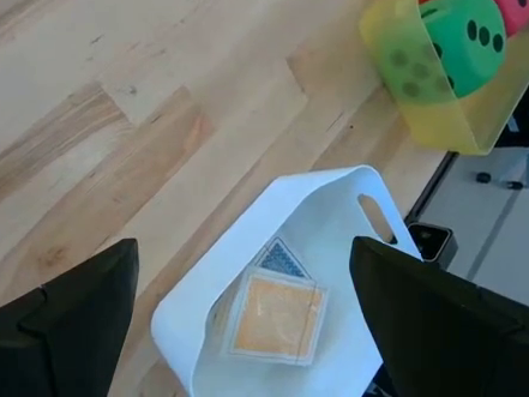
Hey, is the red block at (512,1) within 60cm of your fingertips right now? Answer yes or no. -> yes
